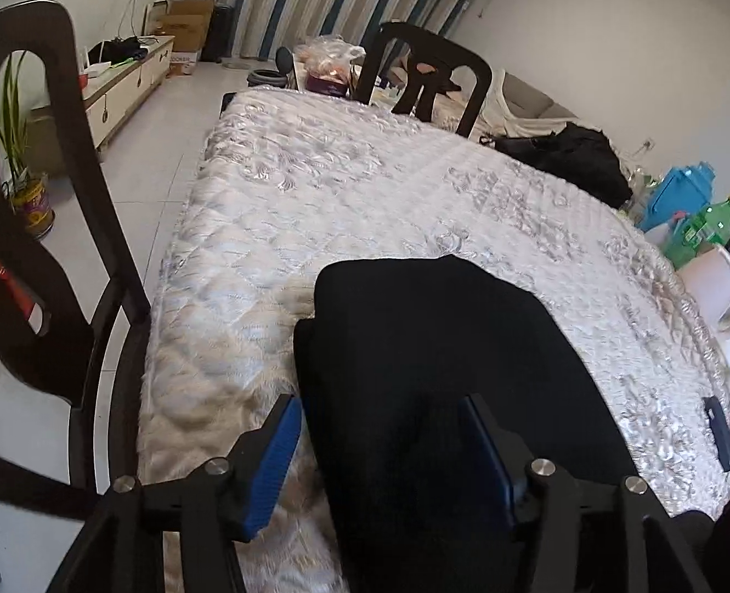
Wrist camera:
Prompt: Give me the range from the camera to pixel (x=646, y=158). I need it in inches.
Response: About 58.6 in.

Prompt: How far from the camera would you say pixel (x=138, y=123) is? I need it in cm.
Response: About 148.9 cm.

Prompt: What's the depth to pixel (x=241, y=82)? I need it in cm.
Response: About 230.3 cm.

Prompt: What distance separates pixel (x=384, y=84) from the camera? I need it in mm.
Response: About 1756 mm.

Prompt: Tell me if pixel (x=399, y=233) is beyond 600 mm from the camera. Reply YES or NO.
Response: NO.

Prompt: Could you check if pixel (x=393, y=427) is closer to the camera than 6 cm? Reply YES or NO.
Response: NO.

